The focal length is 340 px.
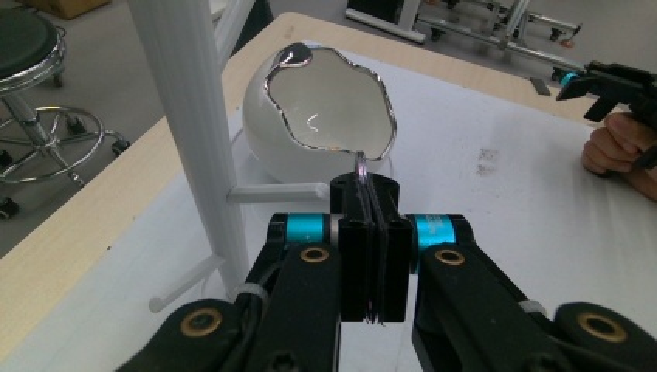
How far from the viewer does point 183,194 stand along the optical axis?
0.311 metres

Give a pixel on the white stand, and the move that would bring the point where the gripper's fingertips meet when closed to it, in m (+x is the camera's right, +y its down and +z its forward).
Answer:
(189, 117), offset (-0.056, -0.031, -0.001)

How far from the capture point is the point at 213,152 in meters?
0.127

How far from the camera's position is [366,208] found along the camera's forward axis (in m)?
0.091

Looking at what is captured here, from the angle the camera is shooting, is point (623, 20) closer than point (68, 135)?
No

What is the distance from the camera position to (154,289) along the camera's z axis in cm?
25.4

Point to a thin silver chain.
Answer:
[360,165]

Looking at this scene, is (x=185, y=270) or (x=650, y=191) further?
(x=650, y=191)

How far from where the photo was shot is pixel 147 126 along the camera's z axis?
3.957 feet

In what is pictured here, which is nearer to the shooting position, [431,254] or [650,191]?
[431,254]

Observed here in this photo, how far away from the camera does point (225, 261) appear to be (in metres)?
0.189

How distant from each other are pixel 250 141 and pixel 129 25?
5.839ft

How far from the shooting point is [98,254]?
0.282 m

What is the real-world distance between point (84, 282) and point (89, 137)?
989 millimetres

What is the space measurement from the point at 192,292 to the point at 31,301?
4.77 inches

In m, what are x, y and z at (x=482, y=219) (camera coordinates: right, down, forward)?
(0.155, 0.033, 0.337)

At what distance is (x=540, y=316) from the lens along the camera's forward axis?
2.38 inches

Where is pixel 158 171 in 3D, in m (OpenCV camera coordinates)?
(-0.175, -0.015, 0.345)

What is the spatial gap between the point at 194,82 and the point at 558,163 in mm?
441
